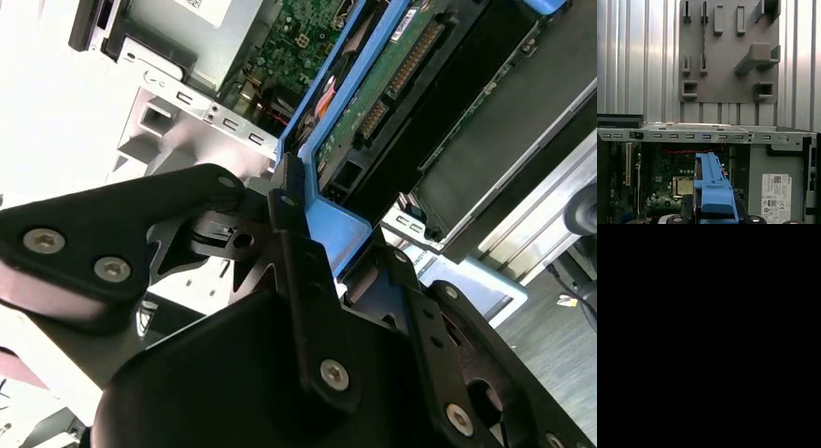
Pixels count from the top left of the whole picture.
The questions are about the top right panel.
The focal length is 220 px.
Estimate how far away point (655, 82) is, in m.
0.461
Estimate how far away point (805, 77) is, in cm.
46.6
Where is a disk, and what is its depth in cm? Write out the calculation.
Position in the image: (713, 189)
Edges: (693, 199), (735, 199)
Span in the image = 735 - 693 = 42 px
Physical span ~ 2.7 cm
Distance from the camera = focal length * physical span / span in the image = 220 * 2.7 / 42 = 14.1 cm
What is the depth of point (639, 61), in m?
0.460
